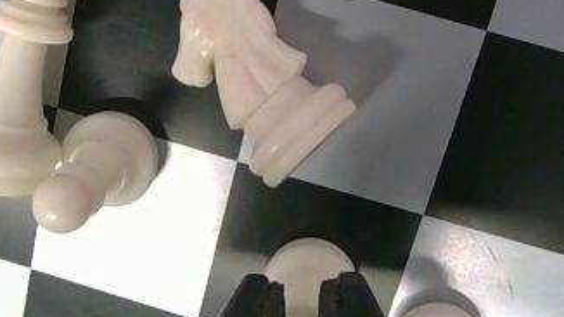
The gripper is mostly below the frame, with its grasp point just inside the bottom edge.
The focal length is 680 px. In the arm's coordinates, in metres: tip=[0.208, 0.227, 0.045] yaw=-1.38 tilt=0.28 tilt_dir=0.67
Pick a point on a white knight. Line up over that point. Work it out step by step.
White knight: at (255, 75)
Going straight down, the gripper lands at: (322, 241)
Offset right in the image ≈ -0.008 m
Offset up in the image ≈ 0.031 m
Image right, in the arm's axes = (cos(yaw), sin(yaw)) = (cos(-1.38), sin(-1.38)) = (0.190, -0.982)
Image up, in the arm's axes = (-sin(yaw), cos(yaw)) = (0.982, 0.190)
Move = offset right × image right + offset up × image up = -0.008 × (0.190, -0.982) + 0.031 × (0.982, 0.190) = (0.029, 0.014) m
Goal = tip + move = (0.208, 0.227) + (0.029, 0.014) = (0.237, 0.241) m
Length of the move = √(0.029² + 0.014²) = 0.032 m
Already lined up (within 0.02 m)? 0.032 ≥ 0.02, so no
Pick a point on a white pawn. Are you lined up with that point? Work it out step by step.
White pawn: at (303, 265)
Going straight down, the gripper lands at: (322, 241)
Offset right in the image ≈ -0.002 m
Offset up in the image ≈ -0.002 m
Image right, in the arm's axes = (cos(yaw), sin(yaw)) = (cos(-1.38), sin(-1.38)) = (0.190, -0.982)
Image up, in the arm's axes = (-sin(yaw), cos(yaw)) = (0.982, 0.190)
Move = offset right × image right + offset up × image up = -0.002 × (0.190, -0.982) + (-0.002) × (0.982, 0.190) = (-0.002, 0.002) m
Goal = tip + move = (0.208, 0.227) + (-0.002, 0.002) = (0.206, 0.229) m
Length of the move = √((-0.002)² + 0.002²) = 0.003 m
Lined up (within 0.02 m)? 0.003 < 0.02, so yes
